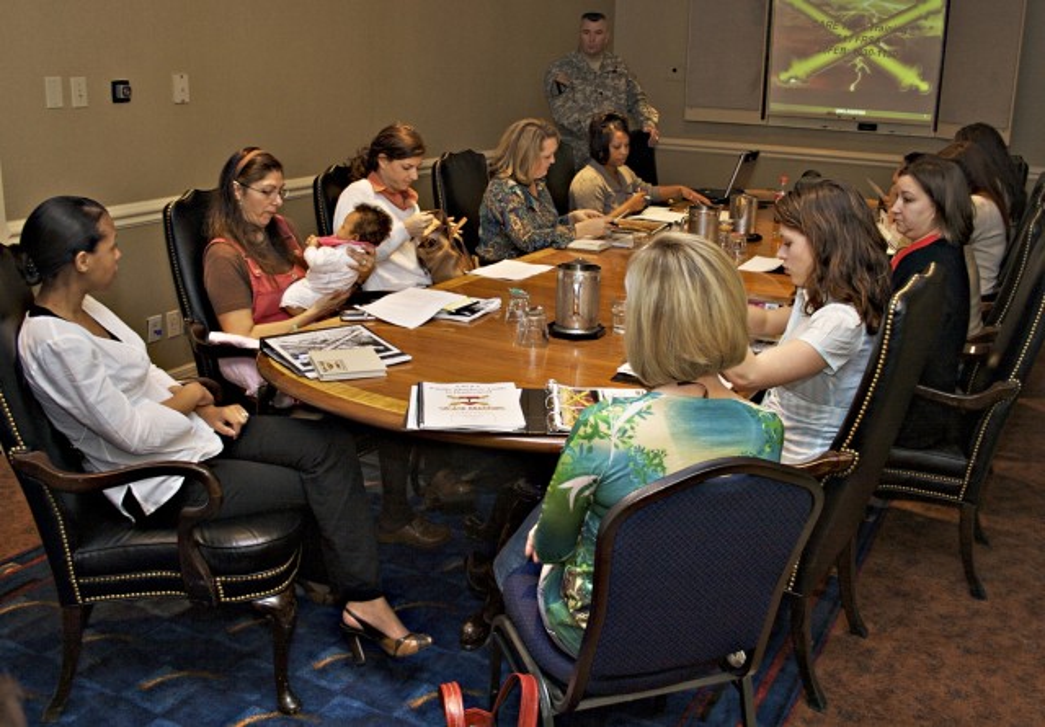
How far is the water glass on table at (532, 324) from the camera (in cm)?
296.1
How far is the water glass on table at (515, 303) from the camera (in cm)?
318.1
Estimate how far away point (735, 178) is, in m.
5.395
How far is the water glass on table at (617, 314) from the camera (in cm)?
311.3
